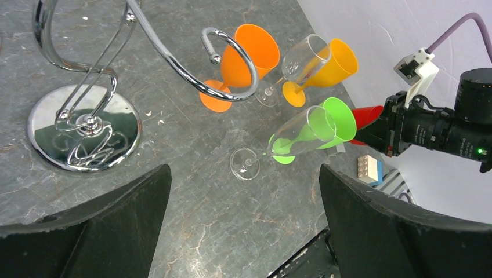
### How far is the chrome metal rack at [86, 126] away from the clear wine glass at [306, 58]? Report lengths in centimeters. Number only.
37.1

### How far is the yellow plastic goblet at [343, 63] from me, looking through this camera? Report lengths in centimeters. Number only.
55.9

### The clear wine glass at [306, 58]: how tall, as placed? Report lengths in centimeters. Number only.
17.9

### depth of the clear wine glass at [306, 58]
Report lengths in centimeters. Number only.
45.3

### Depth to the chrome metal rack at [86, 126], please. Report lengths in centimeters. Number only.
35.2

